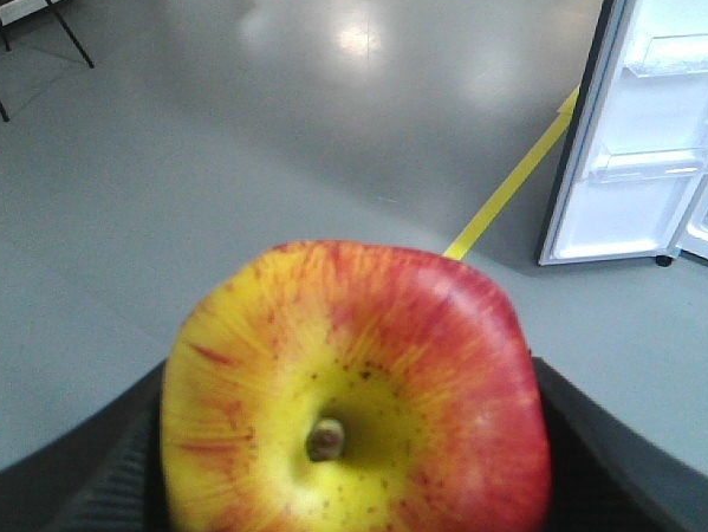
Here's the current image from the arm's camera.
What depth does the camera see pixel 144,136 at? A rough figure will do. Say it as you would aloud. Seven feet.
What depth does the camera see pixel 70,402 at? A rough figure will do. Say it as you would aloud. Five feet.
What depth does the camera see pixel 239,47 at? A rough figure will do. Say it as you would aloud. Nine feet.
What depth does the camera see pixel 419,167 at? A rough figure will do. Say it as you would aloud. Seven feet.
What depth does the camera see pixel 393,70 at? A rough figure will do. Say it as you would aloud. Eight feet.
What depth does the camera see pixel 635,175 at? A rough figure will do. Say it as you would aloud. Four feet.
What distance separates the apple at 362,399 from pixel 70,402? A rough figure will do. Say it as you would aloud. Five feet.
